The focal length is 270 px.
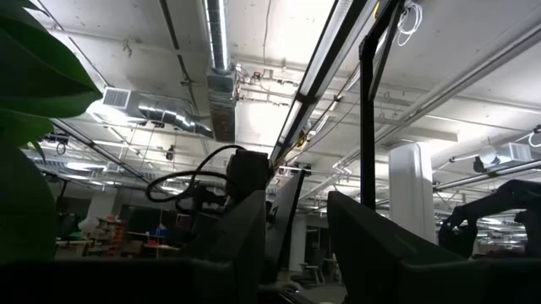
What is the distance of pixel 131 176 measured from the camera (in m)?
5.14

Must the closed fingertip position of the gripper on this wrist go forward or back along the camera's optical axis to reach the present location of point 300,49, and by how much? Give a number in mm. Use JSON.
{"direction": "forward", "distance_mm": 2413}

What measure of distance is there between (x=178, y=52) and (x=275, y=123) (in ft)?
4.86

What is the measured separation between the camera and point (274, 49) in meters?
2.57

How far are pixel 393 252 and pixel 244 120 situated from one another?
146.88 inches

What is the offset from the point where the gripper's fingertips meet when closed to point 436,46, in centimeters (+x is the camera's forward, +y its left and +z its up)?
(224.5, -141.1, 95.4)

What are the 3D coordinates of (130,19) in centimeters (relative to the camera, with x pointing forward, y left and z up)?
(251.8, 132.1, 125.9)

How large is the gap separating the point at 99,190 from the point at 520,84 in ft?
19.94

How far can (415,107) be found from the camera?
3007 mm

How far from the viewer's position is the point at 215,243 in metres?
0.07

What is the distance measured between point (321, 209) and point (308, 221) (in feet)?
1.28

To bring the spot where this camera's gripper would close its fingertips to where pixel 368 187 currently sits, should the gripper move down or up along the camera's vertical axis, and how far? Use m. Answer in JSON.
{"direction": "down", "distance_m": 0.083}

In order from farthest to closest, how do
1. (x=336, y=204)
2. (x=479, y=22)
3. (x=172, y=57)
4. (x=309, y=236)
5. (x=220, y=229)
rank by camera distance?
(x=309, y=236)
(x=172, y=57)
(x=479, y=22)
(x=336, y=204)
(x=220, y=229)

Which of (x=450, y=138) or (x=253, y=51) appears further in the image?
(x=450, y=138)

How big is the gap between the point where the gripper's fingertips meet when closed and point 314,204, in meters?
5.13

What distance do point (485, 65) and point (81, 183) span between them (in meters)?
5.87

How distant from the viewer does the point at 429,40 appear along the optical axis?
230.4cm

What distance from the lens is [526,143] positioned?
3383 millimetres

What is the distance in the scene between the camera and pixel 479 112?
10.216 ft

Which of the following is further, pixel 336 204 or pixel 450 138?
pixel 450 138

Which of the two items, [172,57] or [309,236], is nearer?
[172,57]

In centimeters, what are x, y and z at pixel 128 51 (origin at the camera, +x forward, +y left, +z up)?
(290.7, 154.9, 109.8)

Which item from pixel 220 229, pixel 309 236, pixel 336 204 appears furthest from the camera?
pixel 309 236

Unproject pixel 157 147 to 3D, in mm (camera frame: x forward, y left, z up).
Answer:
(4959, 2091, 129)

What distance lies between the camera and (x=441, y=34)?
223.7 centimetres

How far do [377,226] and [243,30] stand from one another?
2625 millimetres

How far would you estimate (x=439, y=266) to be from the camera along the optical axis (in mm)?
48
